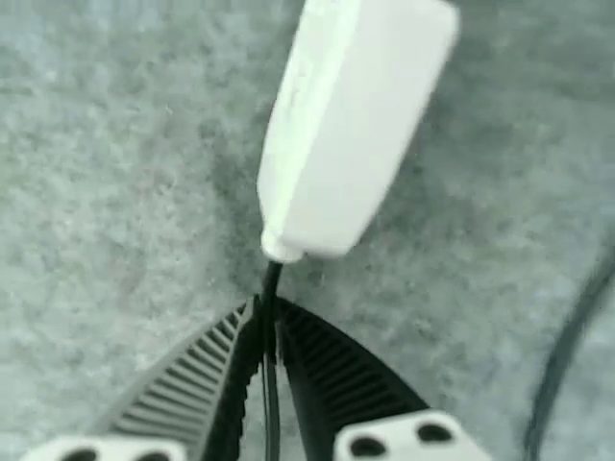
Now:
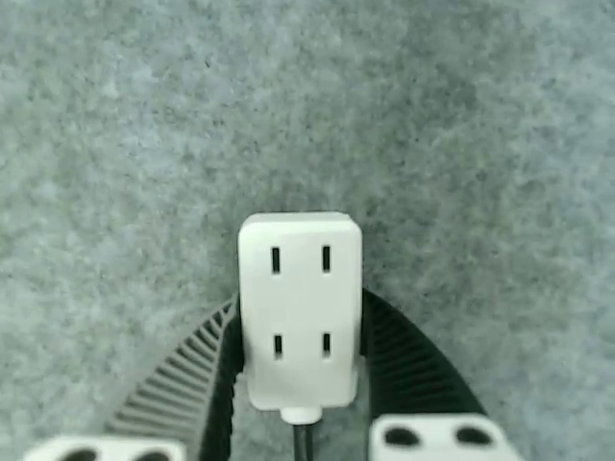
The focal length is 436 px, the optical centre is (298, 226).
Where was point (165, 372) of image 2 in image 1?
on the gripper
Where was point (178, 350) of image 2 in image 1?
on the gripper
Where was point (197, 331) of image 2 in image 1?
on the gripper
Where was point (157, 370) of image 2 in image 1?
on the gripper
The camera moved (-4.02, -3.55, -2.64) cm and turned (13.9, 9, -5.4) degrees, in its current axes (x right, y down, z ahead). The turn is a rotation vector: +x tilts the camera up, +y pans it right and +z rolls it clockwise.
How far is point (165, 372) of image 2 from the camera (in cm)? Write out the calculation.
In image 1: it moves with the camera, so can't triangulate
Estimated depth ~ 8.8 cm
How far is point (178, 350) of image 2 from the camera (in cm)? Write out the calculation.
In image 1: it moves with the camera, so can't triangulate
Estimated depth ~ 9.3 cm
